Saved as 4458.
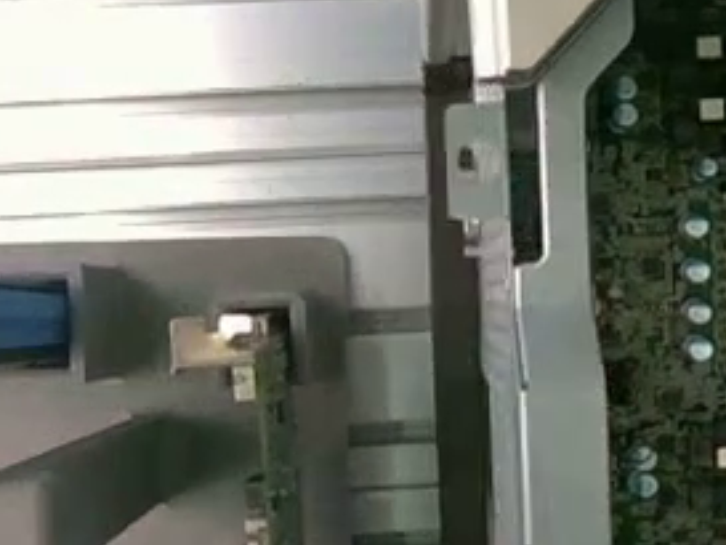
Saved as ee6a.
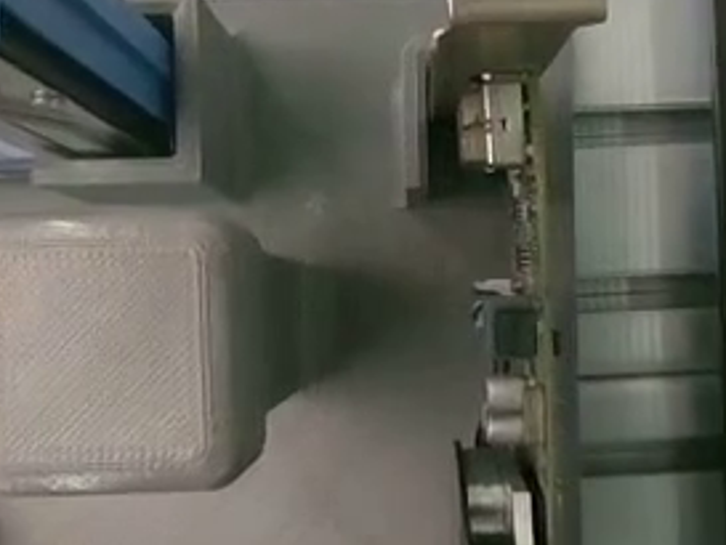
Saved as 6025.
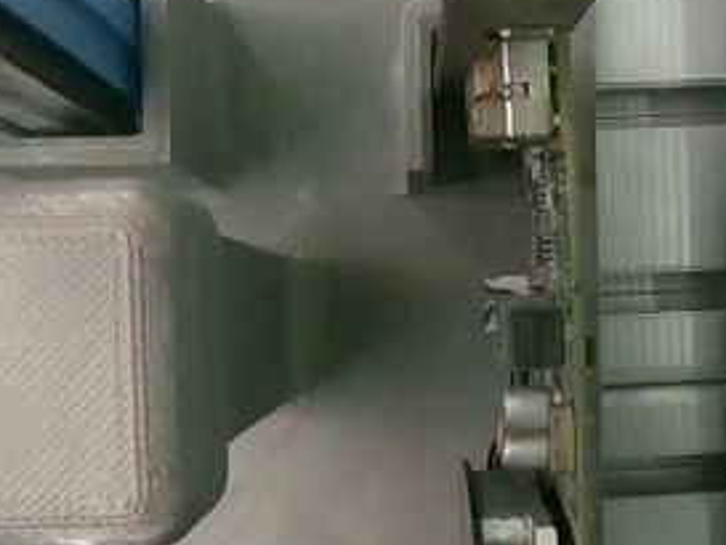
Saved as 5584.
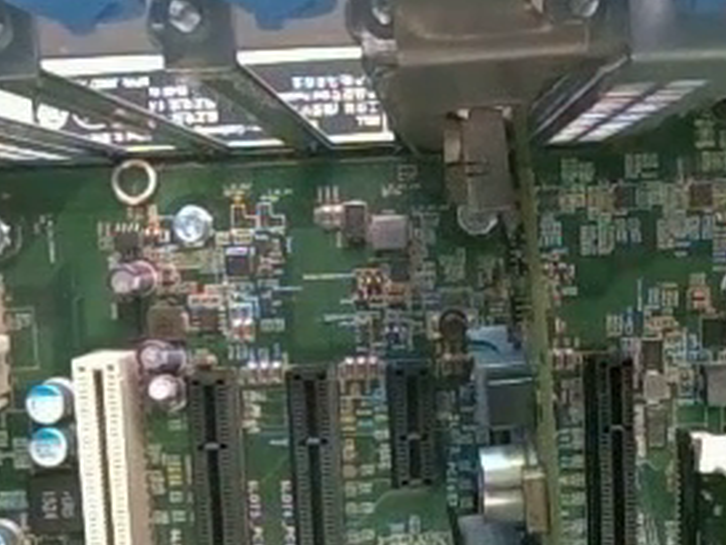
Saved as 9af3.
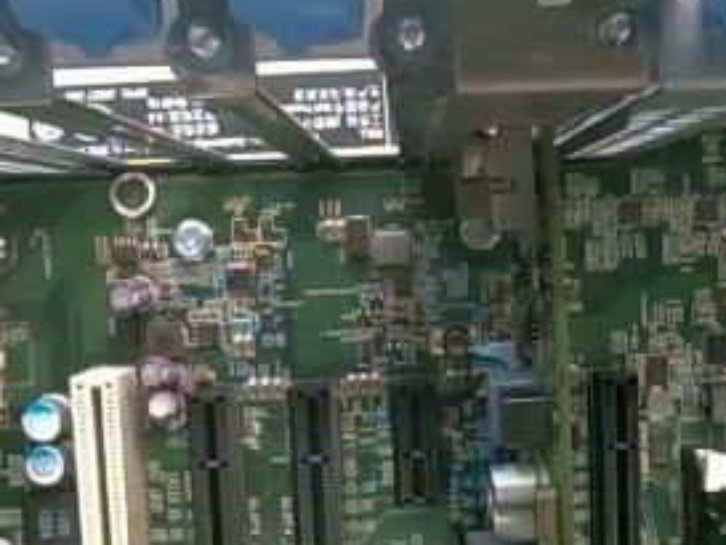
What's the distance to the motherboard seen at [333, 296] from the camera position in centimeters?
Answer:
21.7 cm.
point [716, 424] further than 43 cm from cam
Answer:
Nope.
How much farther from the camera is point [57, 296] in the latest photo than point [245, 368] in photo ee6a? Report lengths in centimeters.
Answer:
10.9 cm.
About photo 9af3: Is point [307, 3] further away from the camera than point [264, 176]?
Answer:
Nope.
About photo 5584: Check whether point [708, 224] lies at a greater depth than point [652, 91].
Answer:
Yep.
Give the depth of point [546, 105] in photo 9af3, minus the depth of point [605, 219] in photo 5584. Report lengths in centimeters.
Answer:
-10.2 cm.
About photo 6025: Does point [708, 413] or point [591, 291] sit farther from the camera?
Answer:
Point [708, 413].
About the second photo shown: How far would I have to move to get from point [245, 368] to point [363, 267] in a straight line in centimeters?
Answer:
13.8 cm.
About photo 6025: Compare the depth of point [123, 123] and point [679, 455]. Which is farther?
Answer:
Point [679, 455].
